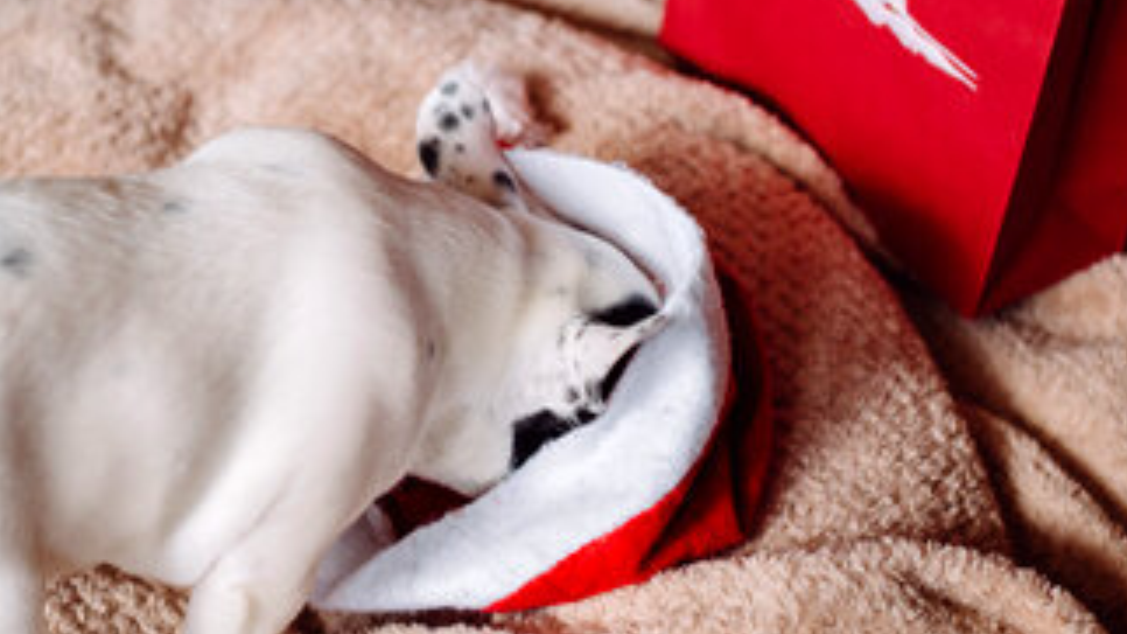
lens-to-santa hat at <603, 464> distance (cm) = 114
